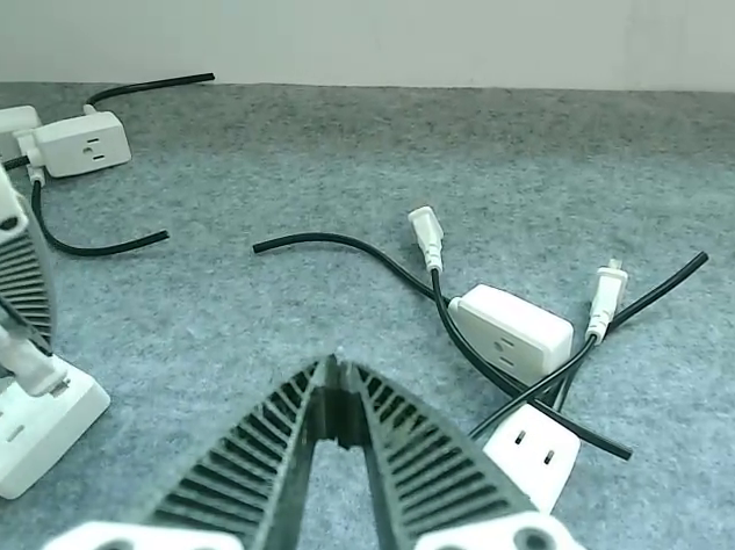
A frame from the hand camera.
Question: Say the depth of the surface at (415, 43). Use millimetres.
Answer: Roughly 408 millimetres.

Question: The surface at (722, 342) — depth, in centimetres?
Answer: That's 24.1 centimetres.

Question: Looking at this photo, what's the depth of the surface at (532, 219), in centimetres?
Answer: Roughly 30.5 centimetres.

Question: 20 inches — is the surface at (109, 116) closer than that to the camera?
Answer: Yes

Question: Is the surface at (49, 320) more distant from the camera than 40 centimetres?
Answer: No

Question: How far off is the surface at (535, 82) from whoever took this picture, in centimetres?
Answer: I'd estimate 42.5 centimetres.

